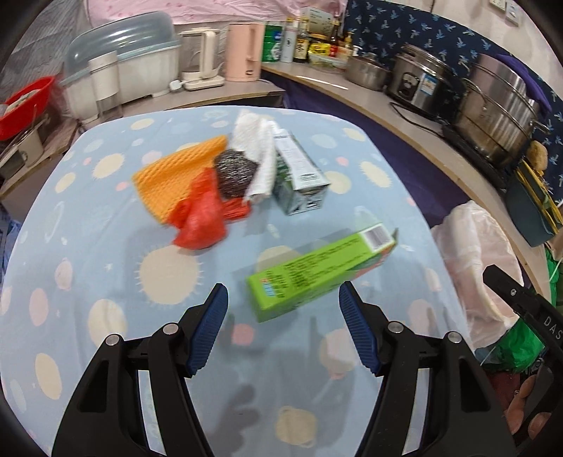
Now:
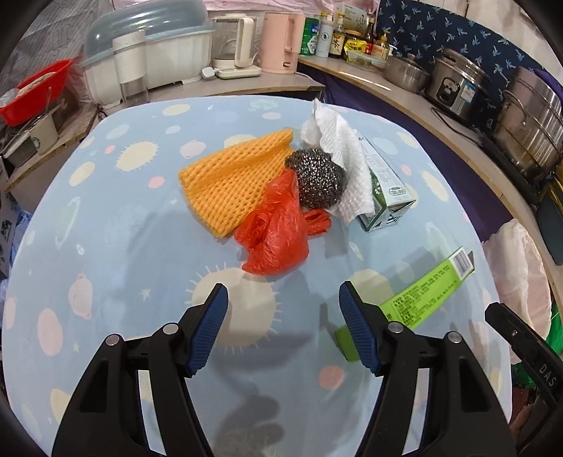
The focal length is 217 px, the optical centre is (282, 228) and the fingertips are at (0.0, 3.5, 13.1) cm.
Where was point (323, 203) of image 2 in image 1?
[238, 191]
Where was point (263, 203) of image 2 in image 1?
[189, 195]
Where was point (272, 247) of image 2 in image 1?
[192, 226]
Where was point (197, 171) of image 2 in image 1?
[145, 174]
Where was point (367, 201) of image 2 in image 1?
[261, 184]
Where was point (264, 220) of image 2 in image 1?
[186, 206]
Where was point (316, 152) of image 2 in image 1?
[232, 152]
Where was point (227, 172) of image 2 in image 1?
[169, 173]
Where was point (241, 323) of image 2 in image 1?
[172, 287]
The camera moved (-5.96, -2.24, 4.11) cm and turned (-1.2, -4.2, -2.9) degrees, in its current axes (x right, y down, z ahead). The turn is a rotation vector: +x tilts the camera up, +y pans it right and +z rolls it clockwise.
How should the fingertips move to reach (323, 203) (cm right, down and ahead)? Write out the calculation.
Match in image 1: (238, 191)
Lens distortion: small
With the camera's turn undone = (238, 191) rotated by (1.2, 4.2, 2.9) degrees = (256, 185)
Disparity in x = 256 - 323 = -67 px
Pixels from centre = 256 - 282 = -26 px
Depth = (focal length · move right - pixels from centre · move ahead) / disparity = (217 · (-5.96) - (-26) · 4.11) / (-67) = (-1293.32 - (-106.86)) / (-67) = -1186.46 / (-67) = 17.7 cm
Right of the camera = (x - centre x) · depth / focal length = (323 - 282) · 17.7 / 217 = 3.3 cm
Down from the camera = (y - centre y) · depth / focal length = (203 - 228) · 17.7 / 217 = -2.0 cm
Offset = (right, down, depth) - fingertips = (3.3, -2.0, 17.7) - (0.0, 3.5, 13.1) = (3.3, -5.5, 4.6) cm
Between the fingers? no
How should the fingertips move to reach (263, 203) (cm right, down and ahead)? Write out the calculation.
Match in image 1: (189, 195)
Lens distortion: too large to triangulate
Depth by eye ≈ 15.9 cm
Right of the camera = (x - centre x) · depth / focal length = (263 - 282) · 15.9 / 217 = -1.4 cm
Down from the camera = (y - centre y) · depth / focal length = (203 - 228) · 15.9 / 217 = -1.8 cm
Offset = (right, down, depth) - fingertips = (-1.4, -1.8, 15.9) - (0.0, 3.5, 13.1) = (-1.4, -5.3, 2.8) cm
Between the fingers? no
